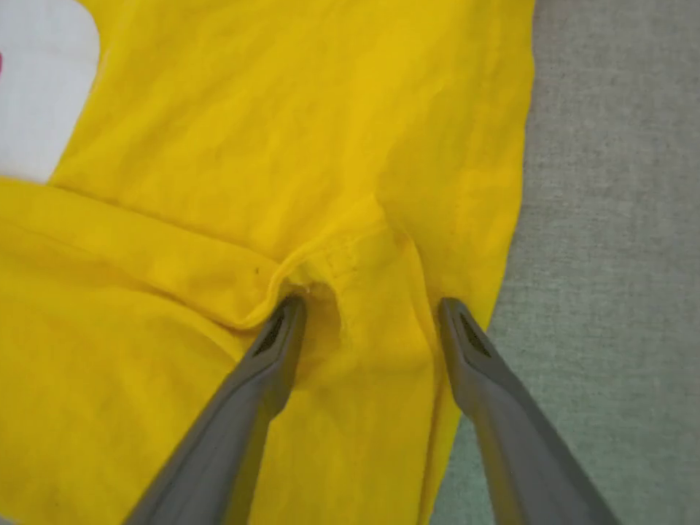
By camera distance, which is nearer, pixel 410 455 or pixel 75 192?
pixel 410 455

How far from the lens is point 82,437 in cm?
10.6

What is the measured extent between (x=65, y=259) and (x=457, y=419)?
12.3 centimetres

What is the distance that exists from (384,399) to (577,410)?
5.4cm

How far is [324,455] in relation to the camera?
0.325 ft

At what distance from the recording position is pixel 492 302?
3.84 inches

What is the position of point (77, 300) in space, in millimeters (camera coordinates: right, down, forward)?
(-79, 11, 108)

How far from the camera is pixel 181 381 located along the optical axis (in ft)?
0.34

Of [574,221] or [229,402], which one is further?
[574,221]

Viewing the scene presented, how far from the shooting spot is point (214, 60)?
114 millimetres

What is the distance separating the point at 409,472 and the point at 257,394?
4.9cm

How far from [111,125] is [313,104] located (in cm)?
6.5

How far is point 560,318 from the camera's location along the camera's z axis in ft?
0.32

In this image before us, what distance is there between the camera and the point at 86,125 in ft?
0.38

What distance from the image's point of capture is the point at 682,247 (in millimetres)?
95

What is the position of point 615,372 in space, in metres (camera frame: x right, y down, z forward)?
(0.074, 0.031, 0.095)
